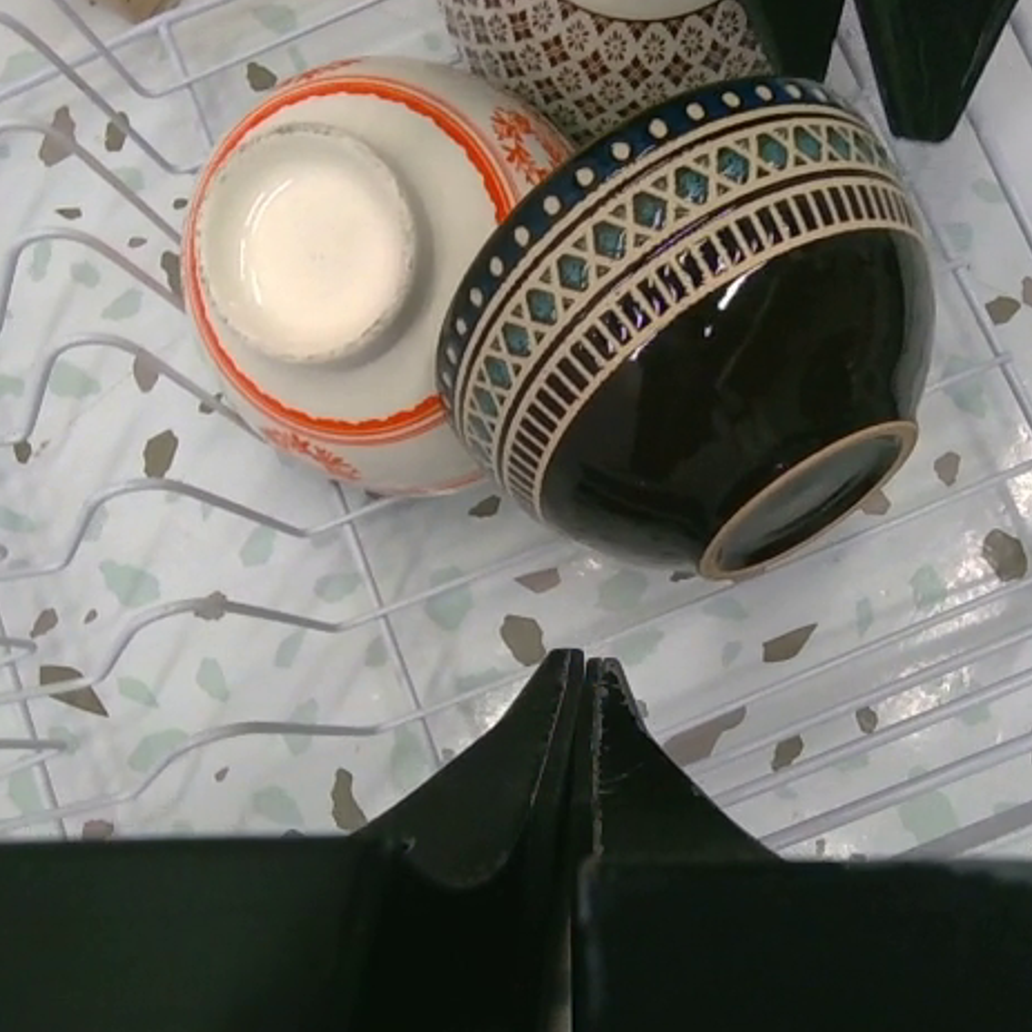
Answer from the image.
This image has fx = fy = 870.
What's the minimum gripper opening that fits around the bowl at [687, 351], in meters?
0.10 meters wide.
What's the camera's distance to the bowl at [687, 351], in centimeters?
That's 15 centimeters.
